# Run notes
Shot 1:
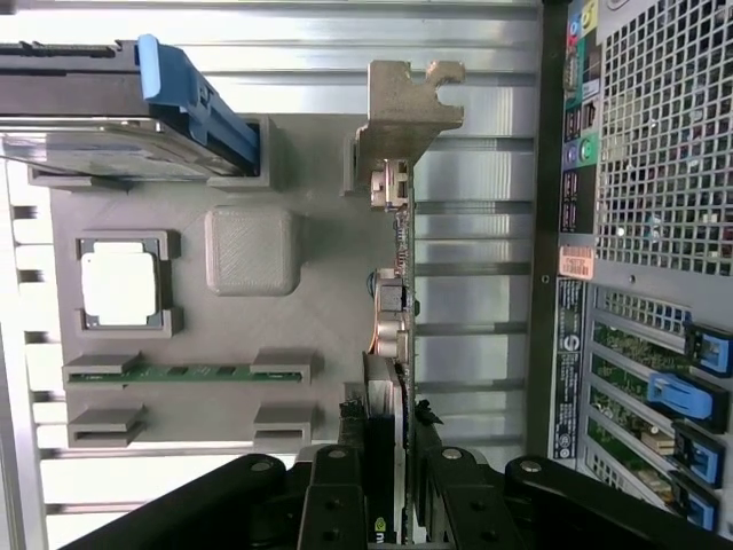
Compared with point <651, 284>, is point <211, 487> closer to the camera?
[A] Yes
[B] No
A
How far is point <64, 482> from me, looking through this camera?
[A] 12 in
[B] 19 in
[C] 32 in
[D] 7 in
A
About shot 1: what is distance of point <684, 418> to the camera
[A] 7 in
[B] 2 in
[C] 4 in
A
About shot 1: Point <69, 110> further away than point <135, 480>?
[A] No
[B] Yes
A
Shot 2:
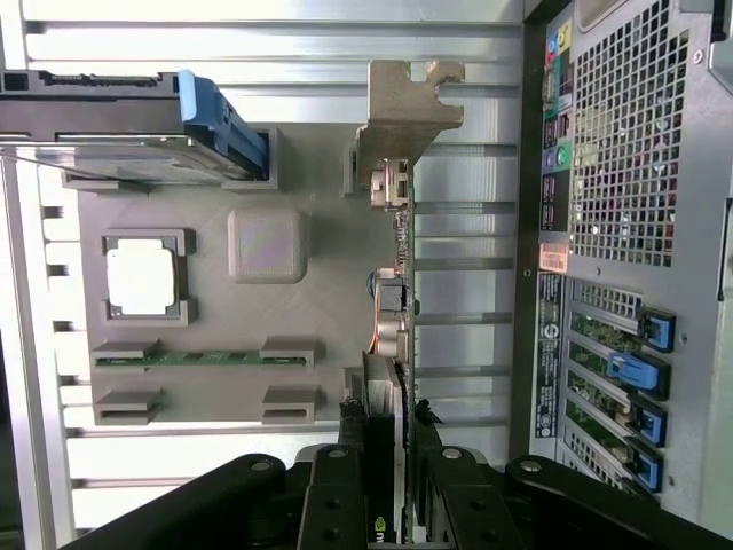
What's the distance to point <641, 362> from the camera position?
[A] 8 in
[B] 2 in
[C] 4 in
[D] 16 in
A
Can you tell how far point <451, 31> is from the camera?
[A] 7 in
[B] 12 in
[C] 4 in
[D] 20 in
B
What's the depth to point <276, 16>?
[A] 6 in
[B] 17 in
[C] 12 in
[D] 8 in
C
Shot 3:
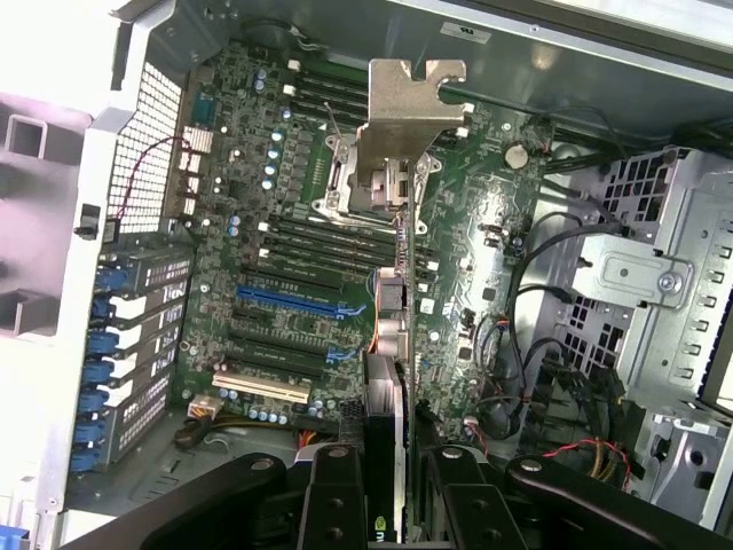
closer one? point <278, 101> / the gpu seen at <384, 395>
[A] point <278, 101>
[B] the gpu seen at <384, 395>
B
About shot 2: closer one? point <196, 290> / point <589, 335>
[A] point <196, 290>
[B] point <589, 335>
B
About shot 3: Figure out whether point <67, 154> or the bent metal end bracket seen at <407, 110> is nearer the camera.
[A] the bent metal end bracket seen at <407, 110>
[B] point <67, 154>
A
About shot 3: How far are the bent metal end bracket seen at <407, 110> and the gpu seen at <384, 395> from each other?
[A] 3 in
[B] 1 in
A
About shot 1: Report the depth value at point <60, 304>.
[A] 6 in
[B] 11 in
B
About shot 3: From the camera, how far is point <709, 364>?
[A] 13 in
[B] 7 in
A
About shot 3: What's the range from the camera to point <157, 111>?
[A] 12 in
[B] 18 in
A
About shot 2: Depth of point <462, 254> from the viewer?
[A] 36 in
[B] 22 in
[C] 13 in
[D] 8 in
C
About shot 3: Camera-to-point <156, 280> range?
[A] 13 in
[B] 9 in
A
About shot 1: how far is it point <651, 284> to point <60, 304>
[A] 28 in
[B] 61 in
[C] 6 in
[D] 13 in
D
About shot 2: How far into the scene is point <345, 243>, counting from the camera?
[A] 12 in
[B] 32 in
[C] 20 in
A
